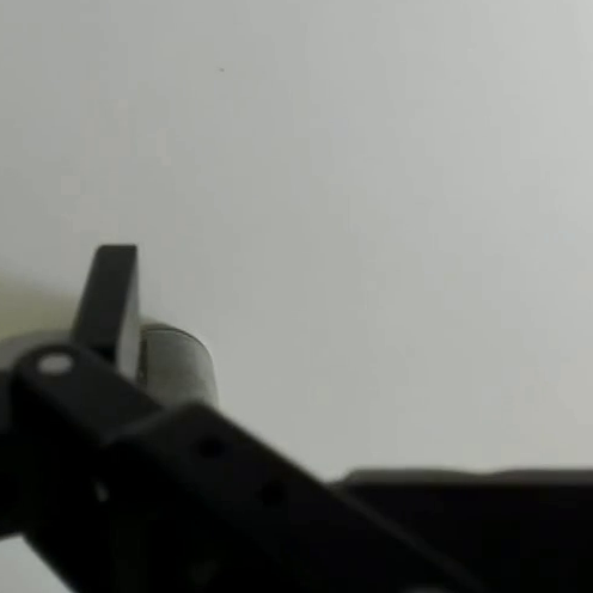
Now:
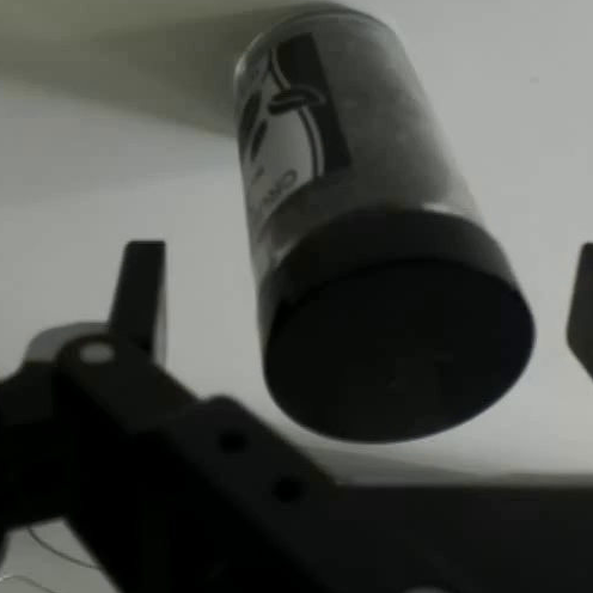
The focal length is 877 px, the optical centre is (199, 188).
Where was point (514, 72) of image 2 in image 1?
[280, 373]
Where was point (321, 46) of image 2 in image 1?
[150, 352]
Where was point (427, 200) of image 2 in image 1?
hidden
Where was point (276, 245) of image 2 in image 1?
hidden
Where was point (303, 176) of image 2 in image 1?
hidden
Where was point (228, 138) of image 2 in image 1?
hidden
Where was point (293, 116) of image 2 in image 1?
hidden
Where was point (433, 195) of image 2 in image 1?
hidden
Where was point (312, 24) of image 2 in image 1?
[150, 341]
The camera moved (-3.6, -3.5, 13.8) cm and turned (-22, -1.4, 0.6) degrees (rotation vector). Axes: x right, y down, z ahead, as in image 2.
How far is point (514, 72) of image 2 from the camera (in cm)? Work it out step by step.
Match in image 1: (280, 373)
Lens distortion: small
Without the rotation = (280, 373) rotated by (22, 1.4, -0.6) degrees = (302, 31)
Shift in x = 302 - 514 = -212 px
Pixels from centre = 302 - 199 = 103 px
Depth = (focal length * move right - pixels from centre * move ahead) / shift = (877 * (-3.6) - 103 * 13.8) / (-212) = (-3157.2 - 1421.4) / (-212) = -4578.6 / (-212) = 21.6 cm
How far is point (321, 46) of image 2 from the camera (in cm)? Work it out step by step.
Match in image 1: (150, 352)
Lens distortion: small
Without the rotation = (150, 352) rotated by (22, 1.4, -0.6) degrees = (172, 11)
Shift in x = 172 - 321 = -149 px
Pixels from centre = 172 - 199 = -27 px
Depth = (focal length * move right - pixels from centre * move ahead) / shift = (877 * (-3.6) - (-27) * 13.8) / (-149) = (-3157.2 - (-372.6)) / (-149) = -2784.6 / (-149) = 18.7 cm
